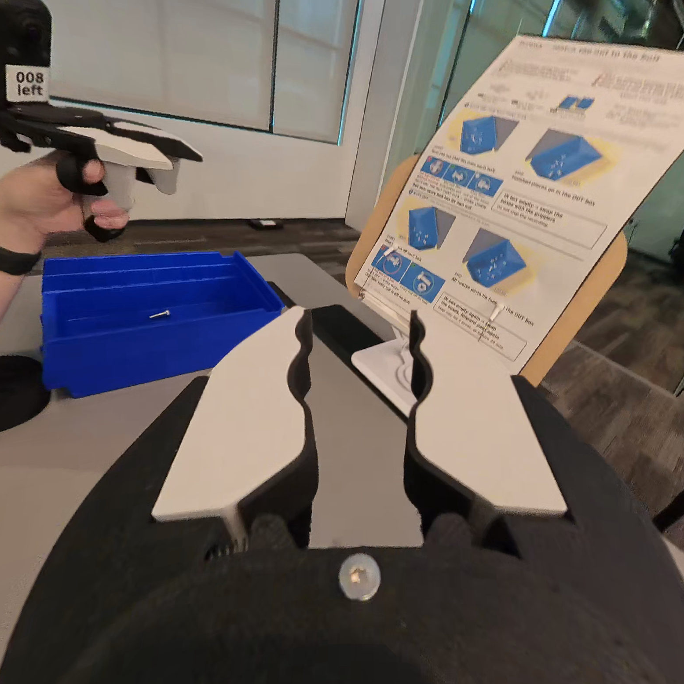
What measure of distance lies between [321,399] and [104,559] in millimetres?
488

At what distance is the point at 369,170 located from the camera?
11.206 ft

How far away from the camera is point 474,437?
0.075 meters

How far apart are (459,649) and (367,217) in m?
3.806

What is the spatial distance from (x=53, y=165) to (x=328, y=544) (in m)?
0.442

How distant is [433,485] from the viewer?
69 millimetres

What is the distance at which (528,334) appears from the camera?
0.396 metres

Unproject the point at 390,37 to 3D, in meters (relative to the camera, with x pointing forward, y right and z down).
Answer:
(2.876, 0.429, -2.566)

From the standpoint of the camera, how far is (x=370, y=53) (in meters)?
3.017

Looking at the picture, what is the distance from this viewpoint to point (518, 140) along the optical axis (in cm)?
42.8

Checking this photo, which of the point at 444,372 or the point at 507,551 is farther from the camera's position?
the point at 444,372

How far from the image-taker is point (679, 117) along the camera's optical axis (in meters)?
0.341

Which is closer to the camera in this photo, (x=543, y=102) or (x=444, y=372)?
(x=444, y=372)

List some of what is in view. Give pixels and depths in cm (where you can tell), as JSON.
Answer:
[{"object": "single small silver bolt", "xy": [160, 314]}, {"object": "grey table", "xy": [56, 479], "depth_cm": 38.9}, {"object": "blue bin", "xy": [79, 346], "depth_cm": 42.6}, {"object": "tilted instruction board", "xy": [550, 200], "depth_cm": 38.9}]

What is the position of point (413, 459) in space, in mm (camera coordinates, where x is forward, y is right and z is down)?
(72, 15, 24)

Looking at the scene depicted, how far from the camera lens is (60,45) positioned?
2095 millimetres

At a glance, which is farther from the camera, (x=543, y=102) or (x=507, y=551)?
(x=543, y=102)

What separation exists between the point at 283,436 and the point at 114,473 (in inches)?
1.28
